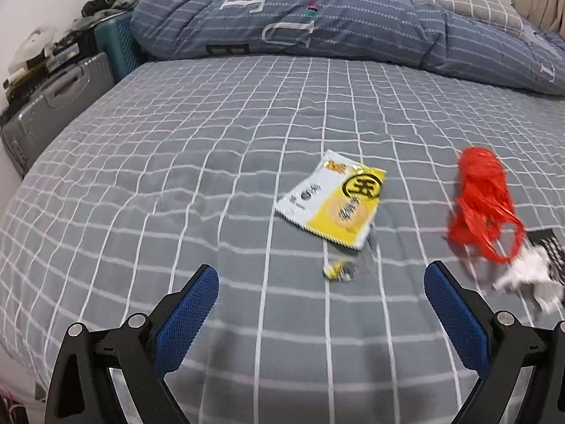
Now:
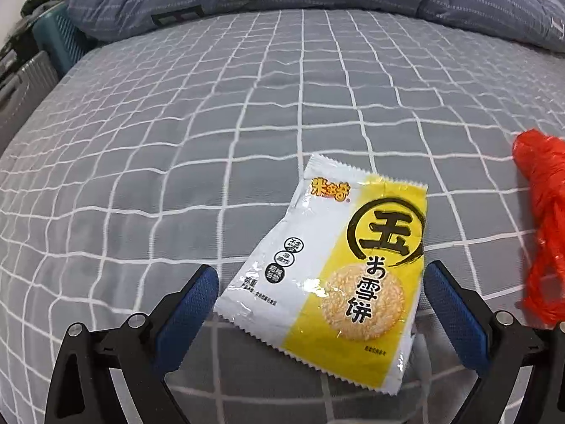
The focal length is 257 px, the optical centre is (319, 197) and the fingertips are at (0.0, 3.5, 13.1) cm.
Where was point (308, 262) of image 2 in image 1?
[321, 194]
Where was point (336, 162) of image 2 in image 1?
[340, 156]
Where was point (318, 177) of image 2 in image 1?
[330, 161]
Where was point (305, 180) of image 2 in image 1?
[323, 161]
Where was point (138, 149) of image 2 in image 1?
[219, 140]
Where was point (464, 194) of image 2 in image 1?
[414, 179]
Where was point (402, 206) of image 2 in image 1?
[371, 177]
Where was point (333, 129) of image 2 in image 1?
[342, 142]
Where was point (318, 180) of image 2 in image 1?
[330, 162]
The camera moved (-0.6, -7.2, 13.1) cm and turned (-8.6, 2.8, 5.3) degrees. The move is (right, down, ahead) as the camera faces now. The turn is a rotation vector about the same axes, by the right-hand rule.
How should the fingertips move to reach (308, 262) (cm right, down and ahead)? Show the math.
Match in image 1: (321, 194)
Lens distortion: small
Without the rotation = (321, 194) rotated by (8.6, -2.8, -5.3) degrees = (306, 155)
Disparity in y = 155 - 262 = -107 px
Pixels from centre = 155 - 197 = -42 px
Depth = (focal length * move down - pixels from centre * move ahead) / disparity = (257 * (-7.2) - (-42) * 13.1) / (-107) = (-1850.4 - (-550.2)) / (-107) = -1300.2 / (-107) = 12.2 cm
Right of the camera = (x - centre x) * depth / focal length = (308 - 319) * 12.2 / 257 = -0.5 cm
Down from the camera = (y - centre y) * depth / focal length = (262 - 197) * 12.2 / 257 = 3.1 cm
From the fingertips = (right, down, depth) - fingertips = (-0.5, 3.1, 12.2) - (0.0, 3.5, 13.1) = (-0.5, -0.4, -0.9) cm
Is that point where the fingertips would close? yes
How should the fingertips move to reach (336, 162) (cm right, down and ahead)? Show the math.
Match in image 1: (340, 156)
Lens distortion: small
Without the rotation = (340, 156) rotated by (8.6, -2.8, -5.3) degrees = (322, 114)
Disparity in y = 114 - 162 = -48 px
Pixels from centre = 114 - 197 = -83 px
Depth = (focal length * move down - pixels from centre * move ahead) / disparity = (257 * (-7.2) - (-83) * 13.1) / (-48) = (-1850.4 - (-1087.3)) / (-48) = -763.1 / (-48) = 15.9 cm
Right of the camera = (x - centre x) * depth / focal length = (336 - 319) * 15.9 / 257 = 1.1 cm
Down from the camera = (y - centre y) * depth / focal length = (162 - 197) * 15.9 / 257 = -2.2 cm
From the fingertips = (right, down, depth) - fingertips = (1.1, -2.2, 15.9) - (0.0, 3.5, 13.1) = (1.1, -5.7, 2.8) cm
Is that point where the fingertips would close? no
